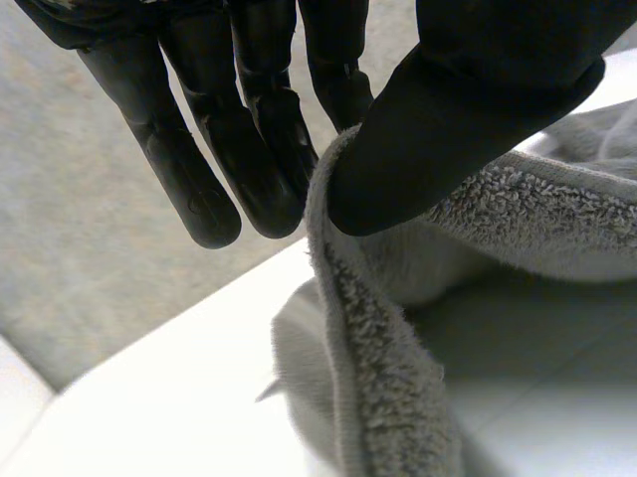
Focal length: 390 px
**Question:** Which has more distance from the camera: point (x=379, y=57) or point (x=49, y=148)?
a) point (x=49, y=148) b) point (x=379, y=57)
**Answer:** b)

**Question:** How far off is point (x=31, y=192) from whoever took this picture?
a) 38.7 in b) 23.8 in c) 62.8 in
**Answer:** b)

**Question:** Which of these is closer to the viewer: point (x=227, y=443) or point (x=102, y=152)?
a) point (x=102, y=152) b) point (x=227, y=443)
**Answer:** b)

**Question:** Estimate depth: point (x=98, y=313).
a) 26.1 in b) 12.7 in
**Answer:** a)

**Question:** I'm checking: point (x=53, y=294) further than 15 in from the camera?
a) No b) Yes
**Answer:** b)

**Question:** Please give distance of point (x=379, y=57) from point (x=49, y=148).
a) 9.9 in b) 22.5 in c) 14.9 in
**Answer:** b)

